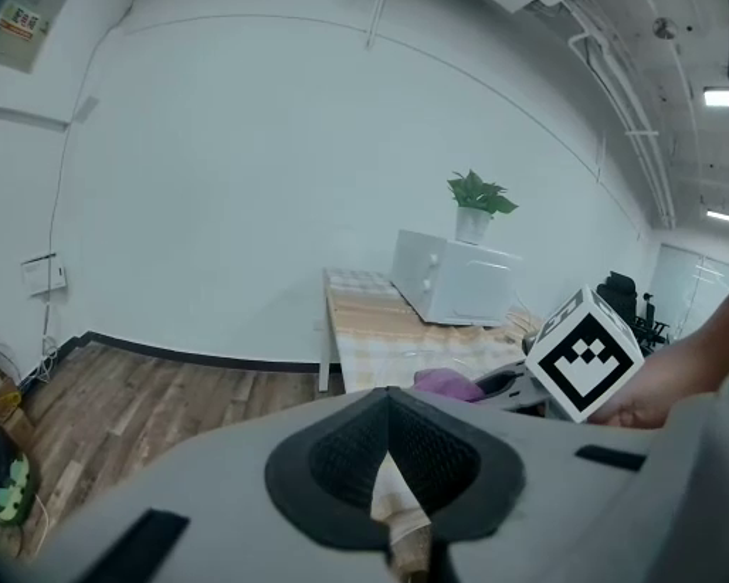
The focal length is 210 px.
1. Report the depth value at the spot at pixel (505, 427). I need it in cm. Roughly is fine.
approximately 6 centimetres
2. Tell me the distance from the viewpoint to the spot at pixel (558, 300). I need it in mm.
approximately 1821 millimetres
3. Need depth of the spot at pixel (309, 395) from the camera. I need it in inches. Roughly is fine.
approximately 47 inches
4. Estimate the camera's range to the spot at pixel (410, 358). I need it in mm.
approximately 435 millimetres
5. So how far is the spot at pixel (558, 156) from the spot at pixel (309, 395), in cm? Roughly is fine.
approximately 271 centimetres
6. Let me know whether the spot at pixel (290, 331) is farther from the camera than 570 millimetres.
yes
